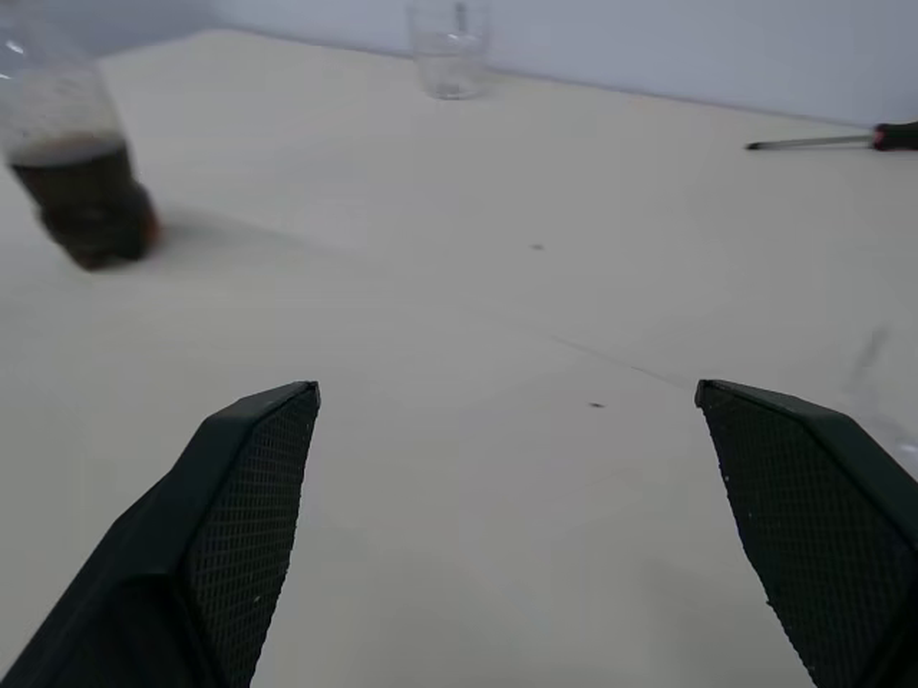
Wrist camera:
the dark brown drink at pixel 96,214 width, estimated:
5.5 cm.
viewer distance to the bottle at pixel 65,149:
30.1 cm.
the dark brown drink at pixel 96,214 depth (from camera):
32.0 cm.
